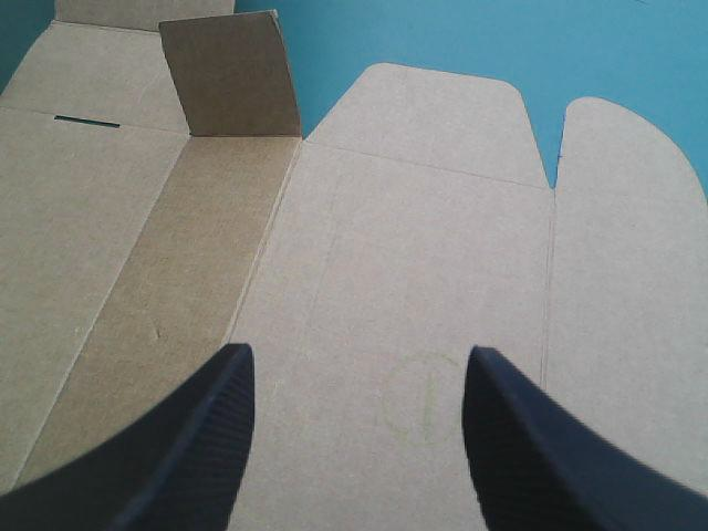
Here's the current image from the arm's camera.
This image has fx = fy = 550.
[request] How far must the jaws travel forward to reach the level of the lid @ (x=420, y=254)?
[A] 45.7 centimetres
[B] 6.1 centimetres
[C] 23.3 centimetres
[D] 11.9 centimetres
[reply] C
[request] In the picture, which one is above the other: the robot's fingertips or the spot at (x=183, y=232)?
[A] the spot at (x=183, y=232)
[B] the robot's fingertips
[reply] A
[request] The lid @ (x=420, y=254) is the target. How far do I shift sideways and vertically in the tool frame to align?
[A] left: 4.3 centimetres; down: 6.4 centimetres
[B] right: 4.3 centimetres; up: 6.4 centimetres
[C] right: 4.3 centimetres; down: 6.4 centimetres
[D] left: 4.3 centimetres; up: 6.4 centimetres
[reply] C
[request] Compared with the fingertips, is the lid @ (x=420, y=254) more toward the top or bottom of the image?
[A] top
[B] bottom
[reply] A
